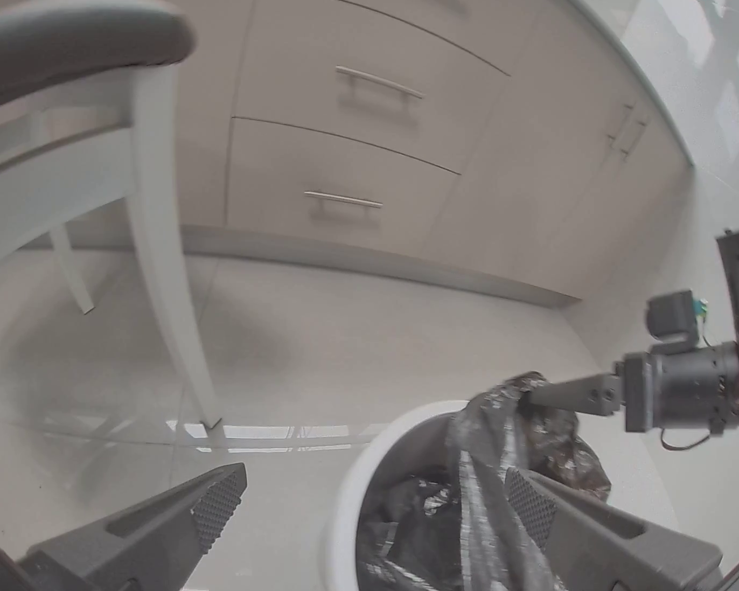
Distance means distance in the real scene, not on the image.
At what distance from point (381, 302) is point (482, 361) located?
0.298 m

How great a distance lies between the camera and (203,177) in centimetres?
47.0

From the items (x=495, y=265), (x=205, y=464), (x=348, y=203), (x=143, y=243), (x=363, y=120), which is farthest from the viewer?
(x=495, y=265)

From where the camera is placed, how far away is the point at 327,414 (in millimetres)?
436

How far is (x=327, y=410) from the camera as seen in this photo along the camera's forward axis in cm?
44.1

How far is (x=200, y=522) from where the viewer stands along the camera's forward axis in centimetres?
5.6

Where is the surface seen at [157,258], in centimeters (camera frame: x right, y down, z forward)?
(-14.9, -3.0, 16.9)

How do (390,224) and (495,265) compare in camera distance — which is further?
(495,265)

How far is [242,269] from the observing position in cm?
64.0

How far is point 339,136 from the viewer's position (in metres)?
0.480

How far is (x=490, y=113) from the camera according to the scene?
1.573ft

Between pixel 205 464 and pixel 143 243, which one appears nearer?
pixel 143 243

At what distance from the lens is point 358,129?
1.560 ft

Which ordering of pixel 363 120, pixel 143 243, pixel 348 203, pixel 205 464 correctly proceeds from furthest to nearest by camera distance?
pixel 348 203 → pixel 363 120 → pixel 205 464 → pixel 143 243

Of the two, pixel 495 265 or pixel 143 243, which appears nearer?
pixel 143 243

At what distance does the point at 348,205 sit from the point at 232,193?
23.2 centimetres

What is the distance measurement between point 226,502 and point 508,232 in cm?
78.0

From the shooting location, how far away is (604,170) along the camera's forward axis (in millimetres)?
582

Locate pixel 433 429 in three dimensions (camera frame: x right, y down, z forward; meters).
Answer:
(0.056, 0.115, 0.222)

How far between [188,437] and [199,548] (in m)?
0.377

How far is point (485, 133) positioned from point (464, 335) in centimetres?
48.0

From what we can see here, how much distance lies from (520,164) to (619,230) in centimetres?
52.5

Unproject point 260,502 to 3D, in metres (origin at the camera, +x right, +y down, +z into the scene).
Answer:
(-0.150, 0.276, 0.299)
